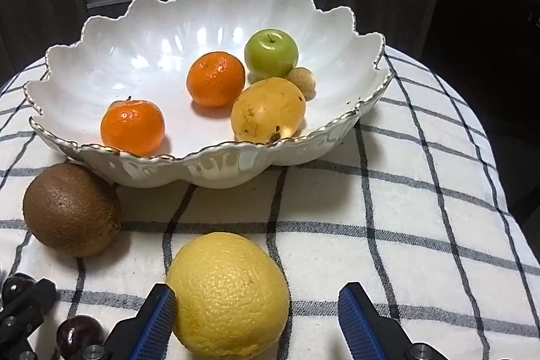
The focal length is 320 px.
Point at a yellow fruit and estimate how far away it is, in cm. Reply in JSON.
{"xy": [268, 110], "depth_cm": 20.1}
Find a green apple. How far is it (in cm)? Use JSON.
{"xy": [271, 52], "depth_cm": 24.5}
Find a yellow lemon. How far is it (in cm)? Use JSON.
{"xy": [228, 296], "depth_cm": 11.7}
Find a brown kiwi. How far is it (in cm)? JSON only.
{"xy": [72, 209], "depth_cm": 15.1}
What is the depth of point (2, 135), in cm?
25.1
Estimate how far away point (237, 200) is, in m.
0.209
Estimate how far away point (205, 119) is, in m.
0.247
